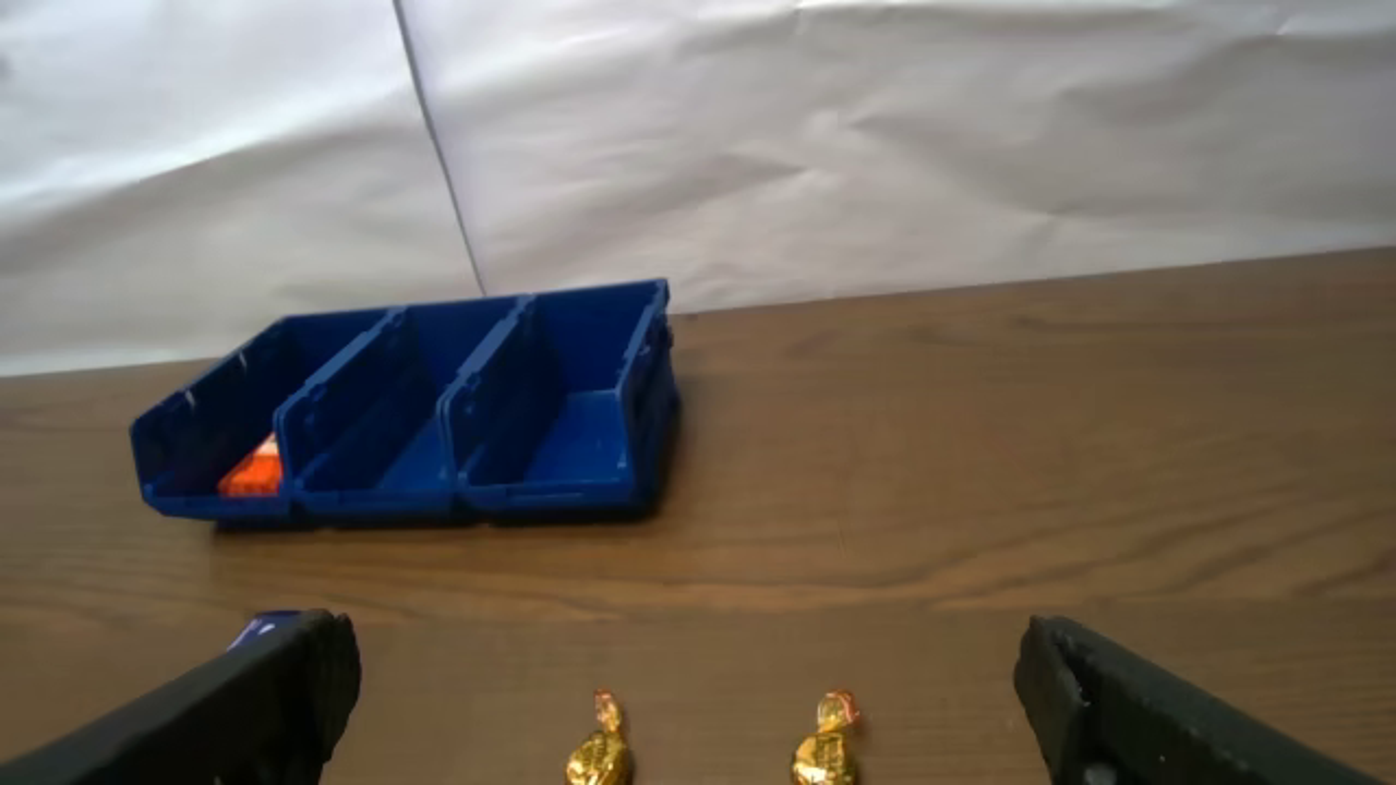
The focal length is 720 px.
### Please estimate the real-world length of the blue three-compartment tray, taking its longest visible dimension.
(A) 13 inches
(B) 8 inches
A

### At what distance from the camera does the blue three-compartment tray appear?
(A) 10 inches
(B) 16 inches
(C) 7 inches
B

